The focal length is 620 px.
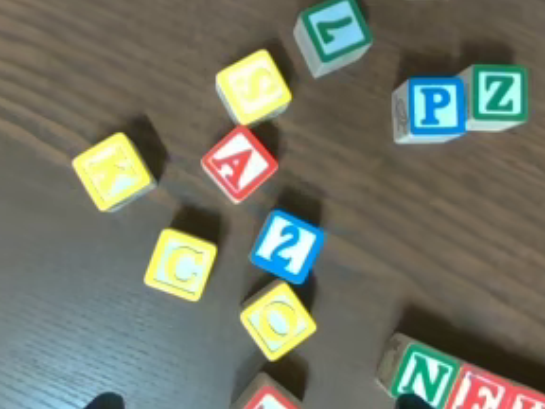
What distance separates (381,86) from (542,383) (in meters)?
0.192

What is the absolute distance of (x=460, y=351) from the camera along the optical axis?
348mm

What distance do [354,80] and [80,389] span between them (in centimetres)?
22.8

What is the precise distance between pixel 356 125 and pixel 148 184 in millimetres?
121

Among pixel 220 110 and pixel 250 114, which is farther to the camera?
pixel 220 110

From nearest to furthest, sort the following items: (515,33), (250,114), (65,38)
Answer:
1. (250,114)
2. (65,38)
3. (515,33)

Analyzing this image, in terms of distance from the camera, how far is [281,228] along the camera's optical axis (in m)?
0.312

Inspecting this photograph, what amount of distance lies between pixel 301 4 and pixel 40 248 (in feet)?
0.651

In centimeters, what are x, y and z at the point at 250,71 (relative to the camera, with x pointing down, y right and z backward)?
(-6.8, -1.1, -31.5)

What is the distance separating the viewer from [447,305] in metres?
0.348

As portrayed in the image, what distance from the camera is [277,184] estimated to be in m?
0.343

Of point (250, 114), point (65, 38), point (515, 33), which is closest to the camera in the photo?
point (250, 114)

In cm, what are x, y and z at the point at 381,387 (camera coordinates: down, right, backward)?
(10.2, 6.0, -34.3)

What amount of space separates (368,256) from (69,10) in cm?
21.5

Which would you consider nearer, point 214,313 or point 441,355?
point 441,355

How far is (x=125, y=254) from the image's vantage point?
0.334 metres

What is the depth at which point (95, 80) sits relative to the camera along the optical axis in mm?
337

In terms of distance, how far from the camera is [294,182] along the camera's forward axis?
34.4 centimetres

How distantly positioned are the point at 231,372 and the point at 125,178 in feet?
0.395

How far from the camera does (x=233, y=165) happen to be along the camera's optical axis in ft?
1.021

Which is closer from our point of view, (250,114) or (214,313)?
(250,114)

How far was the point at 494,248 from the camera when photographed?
1.155ft

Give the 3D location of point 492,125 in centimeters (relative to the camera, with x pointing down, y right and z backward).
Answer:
(-4.2, 11.8, -33.5)
